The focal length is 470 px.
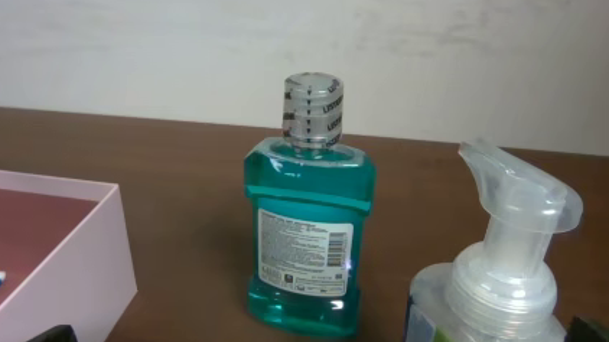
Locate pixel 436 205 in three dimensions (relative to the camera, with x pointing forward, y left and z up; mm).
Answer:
(479, -135, -36)

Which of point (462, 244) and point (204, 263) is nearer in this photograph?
point (204, 263)

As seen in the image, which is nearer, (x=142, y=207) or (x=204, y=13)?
(x=142, y=207)

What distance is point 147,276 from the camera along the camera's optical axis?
367 mm

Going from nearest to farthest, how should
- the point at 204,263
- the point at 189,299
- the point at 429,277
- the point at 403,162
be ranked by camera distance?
1. the point at 429,277
2. the point at 189,299
3. the point at 204,263
4. the point at 403,162

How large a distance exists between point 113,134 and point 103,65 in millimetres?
98

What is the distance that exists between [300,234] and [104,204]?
0.399 feet

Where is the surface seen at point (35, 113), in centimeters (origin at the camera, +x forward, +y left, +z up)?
(65.1, 37.5, 8.0)

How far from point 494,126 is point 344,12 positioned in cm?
24.3

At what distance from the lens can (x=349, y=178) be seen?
0.834 ft

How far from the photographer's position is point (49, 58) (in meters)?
0.622

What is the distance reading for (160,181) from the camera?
50.1 cm

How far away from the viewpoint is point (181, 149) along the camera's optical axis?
1.872ft

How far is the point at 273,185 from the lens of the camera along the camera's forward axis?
26.5cm

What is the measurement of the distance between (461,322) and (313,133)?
116mm

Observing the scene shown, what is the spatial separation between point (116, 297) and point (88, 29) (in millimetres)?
416

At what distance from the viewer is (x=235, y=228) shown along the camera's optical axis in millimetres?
430

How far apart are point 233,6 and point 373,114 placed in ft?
0.725

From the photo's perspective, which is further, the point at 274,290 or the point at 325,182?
the point at 274,290

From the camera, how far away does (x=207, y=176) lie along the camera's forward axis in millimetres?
515

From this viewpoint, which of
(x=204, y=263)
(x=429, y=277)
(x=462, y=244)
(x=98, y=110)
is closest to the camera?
(x=429, y=277)

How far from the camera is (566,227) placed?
16.8 centimetres

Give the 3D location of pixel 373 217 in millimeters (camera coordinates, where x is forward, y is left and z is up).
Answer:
(458, -67, -45)
